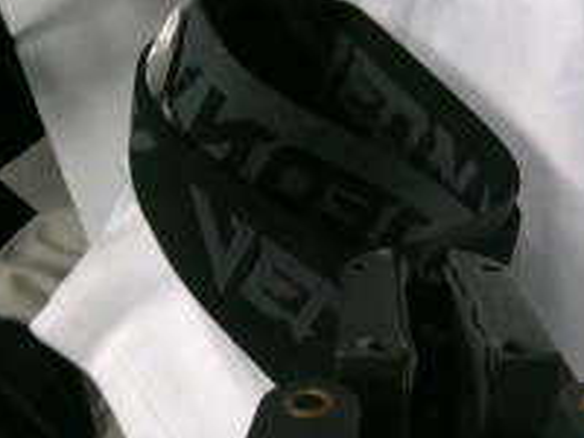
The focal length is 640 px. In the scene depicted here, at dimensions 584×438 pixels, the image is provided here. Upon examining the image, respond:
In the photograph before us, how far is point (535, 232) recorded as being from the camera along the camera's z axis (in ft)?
0.48

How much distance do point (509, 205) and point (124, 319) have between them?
13.7 cm

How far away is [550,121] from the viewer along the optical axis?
159 millimetres

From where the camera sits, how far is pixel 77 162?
0.29 m

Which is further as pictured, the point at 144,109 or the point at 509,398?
the point at 144,109

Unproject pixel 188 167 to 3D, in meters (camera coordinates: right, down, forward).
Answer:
(-0.021, -0.010, 0.136)

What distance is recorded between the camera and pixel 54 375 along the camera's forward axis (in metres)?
0.31

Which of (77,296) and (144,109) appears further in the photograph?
(77,296)

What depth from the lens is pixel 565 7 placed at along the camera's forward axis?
0.17 meters

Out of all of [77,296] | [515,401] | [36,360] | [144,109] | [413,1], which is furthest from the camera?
[36,360]

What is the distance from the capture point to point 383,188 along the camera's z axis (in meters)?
0.14

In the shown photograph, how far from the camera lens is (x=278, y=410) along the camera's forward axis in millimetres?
68

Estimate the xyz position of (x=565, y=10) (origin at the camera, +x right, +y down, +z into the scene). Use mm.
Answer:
(75, -58, 171)

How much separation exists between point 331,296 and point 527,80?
0.312 feet

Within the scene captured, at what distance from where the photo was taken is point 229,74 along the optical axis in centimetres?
14.2

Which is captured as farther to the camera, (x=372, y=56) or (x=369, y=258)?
(x=372, y=56)

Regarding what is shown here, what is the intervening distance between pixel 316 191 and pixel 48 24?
0.909ft

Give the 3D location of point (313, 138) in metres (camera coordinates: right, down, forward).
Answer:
(0.005, -0.018, 0.144)

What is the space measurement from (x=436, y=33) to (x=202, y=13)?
7.2cm

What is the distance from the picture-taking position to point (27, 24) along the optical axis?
38.9 cm

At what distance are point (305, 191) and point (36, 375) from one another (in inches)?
8.40

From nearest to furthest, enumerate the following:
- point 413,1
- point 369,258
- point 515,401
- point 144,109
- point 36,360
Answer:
point 515,401
point 369,258
point 144,109
point 413,1
point 36,360

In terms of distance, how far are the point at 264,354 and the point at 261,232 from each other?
0.03 meters
